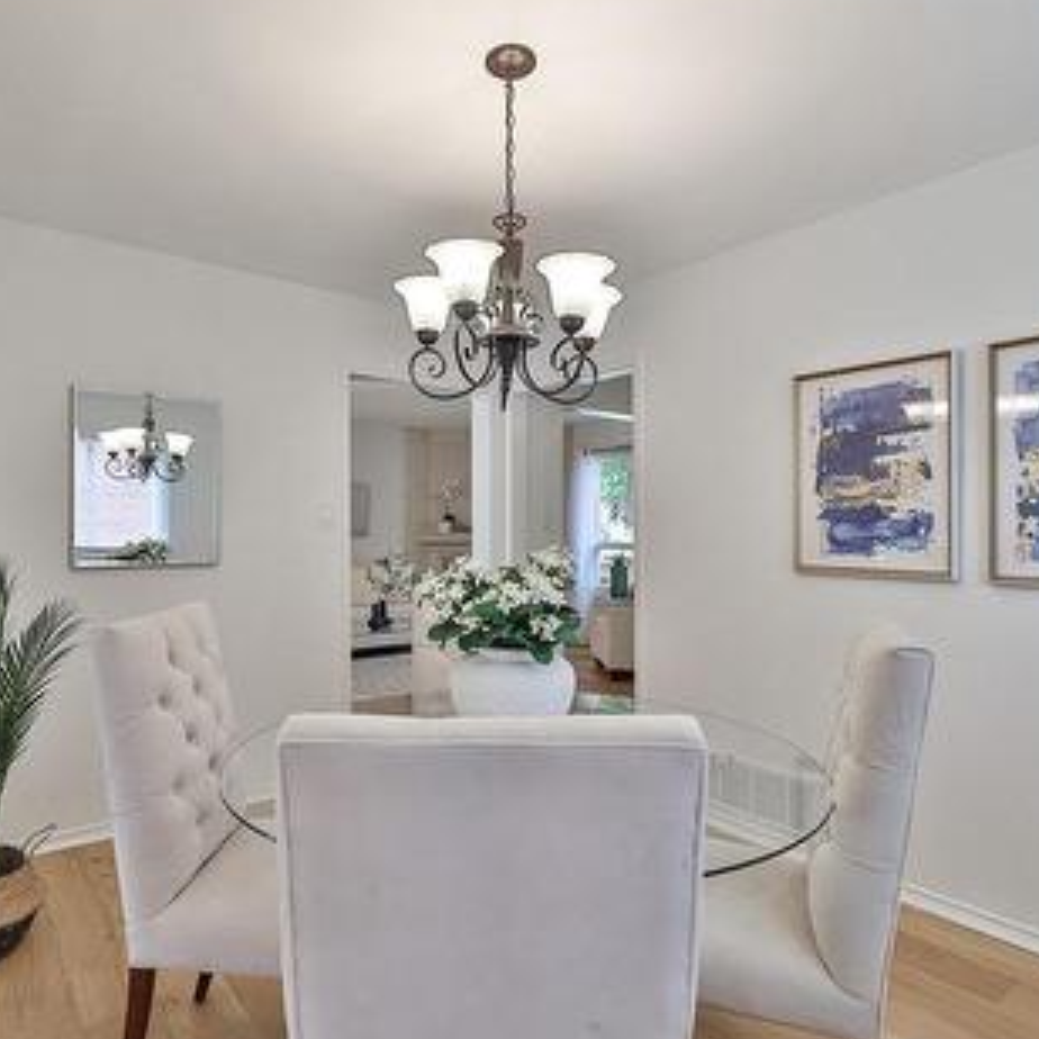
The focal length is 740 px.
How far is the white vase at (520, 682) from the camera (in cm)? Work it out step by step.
Endpoints: (447, 682), (576, 682)
Actual size ≈ 31.0 cm
Apparent size = 576 − 447 = 129 px
Depth = focal length × actual size ÷ apparent size = 740 × 31.0 ÷ 129 = 177.8 cm
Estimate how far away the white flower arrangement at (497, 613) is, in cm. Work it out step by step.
Endpoints: (416, 606), (576, 606)
Actual size ≈ 38.5 cm
Apparent size = 576 − 416 = 160 px
Depth = focal length × actual size ÷ apparent size = 740 × 38.5 ÷ 160 = 178.1 cm
